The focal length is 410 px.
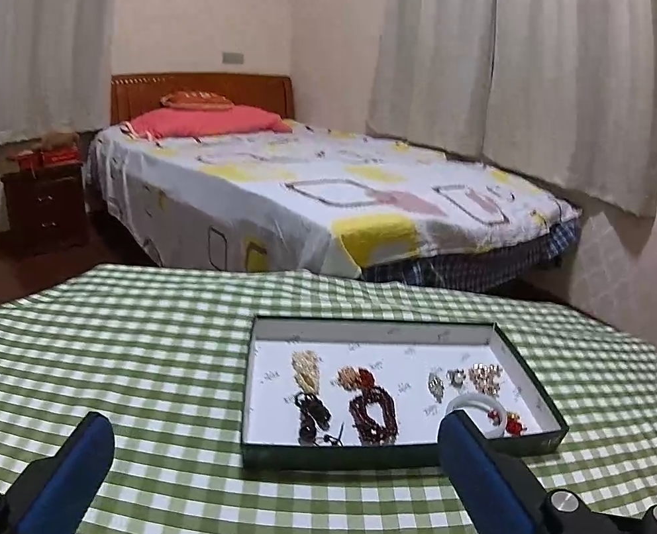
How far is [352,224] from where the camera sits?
766 millimetres

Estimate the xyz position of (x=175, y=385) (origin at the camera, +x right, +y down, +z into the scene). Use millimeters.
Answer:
(-163, 126, 402)

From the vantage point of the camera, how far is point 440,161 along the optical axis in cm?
185.7

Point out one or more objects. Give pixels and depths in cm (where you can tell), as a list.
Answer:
- black bead string [311, 412]
- shallow dark green tray [393, 458]: 32.5 cm
- dark red bead bracelet [371, 414]

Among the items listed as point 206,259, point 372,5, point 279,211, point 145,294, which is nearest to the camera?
point 145,294

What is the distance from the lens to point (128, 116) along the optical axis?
217.9 centimetres

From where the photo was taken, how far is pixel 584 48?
1.314 m

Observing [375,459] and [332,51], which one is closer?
[375,459]

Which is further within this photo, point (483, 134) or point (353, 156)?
point (483, 134)

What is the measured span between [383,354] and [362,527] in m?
0.246

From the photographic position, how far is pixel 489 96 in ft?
5.926

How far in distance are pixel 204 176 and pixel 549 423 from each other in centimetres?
99.0

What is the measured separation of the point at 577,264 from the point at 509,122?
724 mm

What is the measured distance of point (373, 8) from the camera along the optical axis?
2.223m

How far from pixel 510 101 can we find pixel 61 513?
2.069 metres

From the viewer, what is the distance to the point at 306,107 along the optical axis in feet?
9.447

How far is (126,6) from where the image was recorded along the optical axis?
1.957 m

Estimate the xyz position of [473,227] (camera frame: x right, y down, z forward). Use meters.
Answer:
(0.385, -0.109, 1.036)
